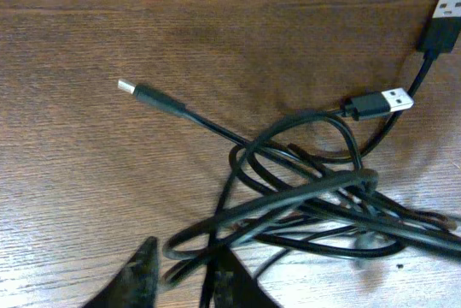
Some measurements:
Operator: tool tip to the silver-tipped plug @ 126,85, in tool frame
No need to be exact.
Robot: Looks like 3 centimeters to the left, 4 centimeters up and 7 centimeters forward.
